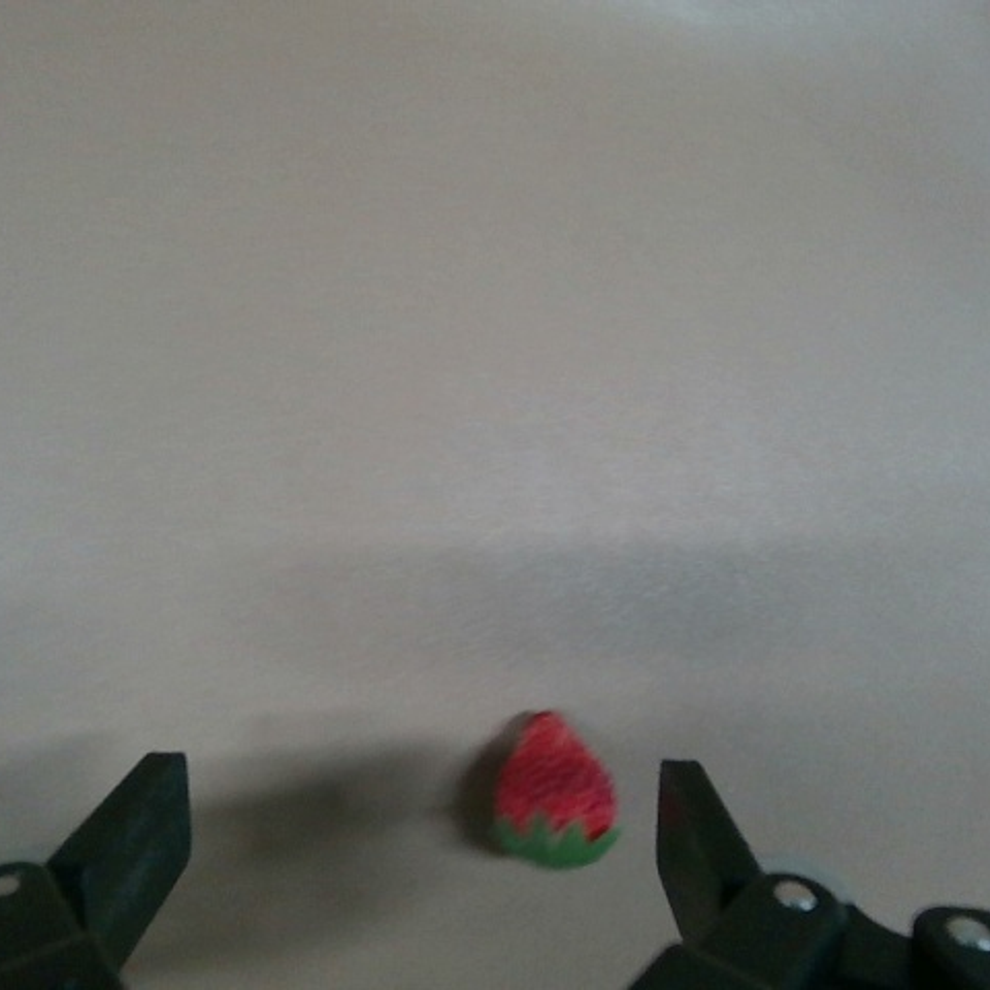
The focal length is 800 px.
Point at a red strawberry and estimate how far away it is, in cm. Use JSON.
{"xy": [553, 788], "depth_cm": 19.4}
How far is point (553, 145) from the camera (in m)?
0.234
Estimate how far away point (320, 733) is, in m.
0.198
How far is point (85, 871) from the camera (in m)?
0.114
